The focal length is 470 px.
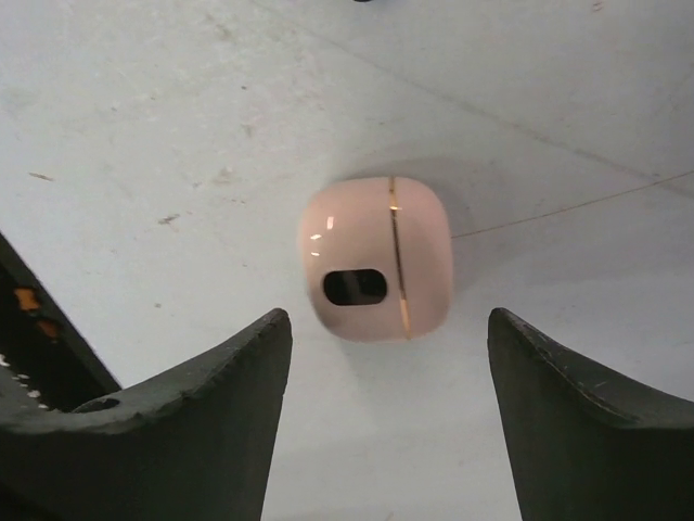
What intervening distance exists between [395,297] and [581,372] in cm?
5.6

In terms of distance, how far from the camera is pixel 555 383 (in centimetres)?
8.4

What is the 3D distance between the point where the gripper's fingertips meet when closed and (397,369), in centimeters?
4.0

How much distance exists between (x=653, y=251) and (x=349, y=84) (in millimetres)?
111

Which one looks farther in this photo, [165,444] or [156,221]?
[156,221]

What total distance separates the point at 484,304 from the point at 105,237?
0.427ft

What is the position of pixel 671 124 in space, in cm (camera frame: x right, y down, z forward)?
(9.3, -3.9, 12.4)

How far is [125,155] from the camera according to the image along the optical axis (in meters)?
0.147

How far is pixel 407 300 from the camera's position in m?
0.131

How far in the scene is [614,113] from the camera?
12.5 centimetres

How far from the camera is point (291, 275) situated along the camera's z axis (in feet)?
0.533

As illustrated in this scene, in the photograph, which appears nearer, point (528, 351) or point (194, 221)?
point (528, 351)

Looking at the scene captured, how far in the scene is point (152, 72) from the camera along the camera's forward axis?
0.437 ft

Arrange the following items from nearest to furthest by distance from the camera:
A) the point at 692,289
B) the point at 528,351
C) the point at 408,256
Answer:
the point at 528,351, the point at 408,256, the point at 692,289

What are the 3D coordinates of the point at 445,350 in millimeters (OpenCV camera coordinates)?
(37, 34, 173)

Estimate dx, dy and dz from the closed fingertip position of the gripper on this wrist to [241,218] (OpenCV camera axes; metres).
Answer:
(-0.046, -0.031, 0.005)

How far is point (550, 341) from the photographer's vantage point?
107mm

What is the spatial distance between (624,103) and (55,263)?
7.42 inches

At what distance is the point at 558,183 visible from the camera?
137 millimetres

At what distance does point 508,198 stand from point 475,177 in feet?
0.041

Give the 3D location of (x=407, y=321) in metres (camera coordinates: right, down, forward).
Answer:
(0.018, 0.018, 0.134)

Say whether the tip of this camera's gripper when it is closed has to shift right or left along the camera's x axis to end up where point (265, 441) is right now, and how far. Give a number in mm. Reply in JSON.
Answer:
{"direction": "left", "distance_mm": 34}

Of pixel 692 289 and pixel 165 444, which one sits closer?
pixel 165 444

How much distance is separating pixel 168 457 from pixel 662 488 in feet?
0.221

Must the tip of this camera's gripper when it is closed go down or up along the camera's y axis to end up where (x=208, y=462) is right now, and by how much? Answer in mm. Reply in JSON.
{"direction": "down", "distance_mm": 18}

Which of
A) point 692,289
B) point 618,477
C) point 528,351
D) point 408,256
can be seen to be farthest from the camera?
point 692,289

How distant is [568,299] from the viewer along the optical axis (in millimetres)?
156
